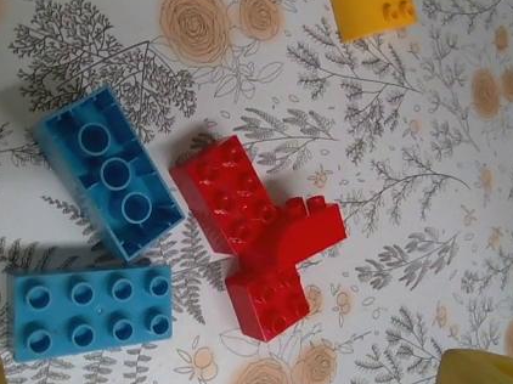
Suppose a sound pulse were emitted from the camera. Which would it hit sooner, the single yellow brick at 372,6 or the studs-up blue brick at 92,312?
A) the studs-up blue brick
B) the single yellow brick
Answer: A
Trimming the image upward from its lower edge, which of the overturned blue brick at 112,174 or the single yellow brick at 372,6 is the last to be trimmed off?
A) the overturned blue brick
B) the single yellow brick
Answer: B
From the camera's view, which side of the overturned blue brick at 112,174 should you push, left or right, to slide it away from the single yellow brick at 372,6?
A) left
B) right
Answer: B
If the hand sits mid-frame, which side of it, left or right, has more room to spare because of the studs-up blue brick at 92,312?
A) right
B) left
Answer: A
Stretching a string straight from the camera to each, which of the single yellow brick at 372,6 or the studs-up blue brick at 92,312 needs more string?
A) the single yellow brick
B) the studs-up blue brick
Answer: A
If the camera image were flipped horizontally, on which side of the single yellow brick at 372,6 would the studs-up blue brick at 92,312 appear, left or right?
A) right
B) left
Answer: A
